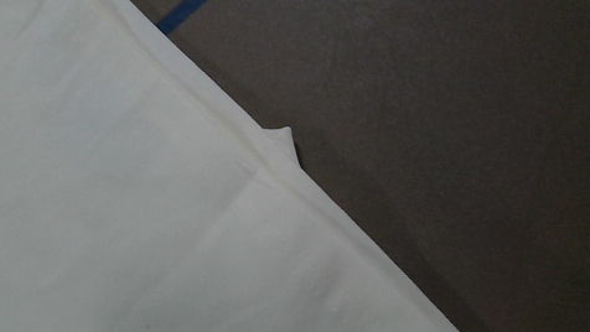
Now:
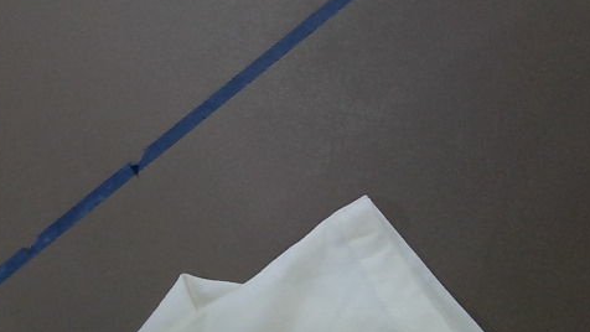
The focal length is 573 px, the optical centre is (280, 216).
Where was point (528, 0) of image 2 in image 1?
out of view
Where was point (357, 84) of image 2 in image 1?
out of view
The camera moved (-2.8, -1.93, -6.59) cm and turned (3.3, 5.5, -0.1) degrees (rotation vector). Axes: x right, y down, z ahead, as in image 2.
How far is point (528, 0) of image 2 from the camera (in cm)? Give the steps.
Match in image 1: out of view, so can't triangulate
Depth ≈ 30.6 cm
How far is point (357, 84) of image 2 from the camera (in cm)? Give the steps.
Match in image 1: out of view, so can't triangulate
Depth ≈ 31.4 cm
